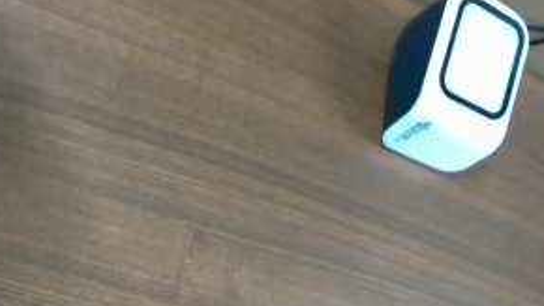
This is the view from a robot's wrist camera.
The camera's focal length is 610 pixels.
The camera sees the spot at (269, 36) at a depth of 18.8 in.
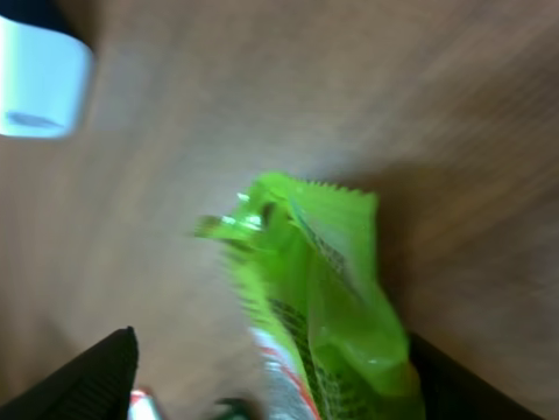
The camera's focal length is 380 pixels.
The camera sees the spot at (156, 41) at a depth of 8.3 in.
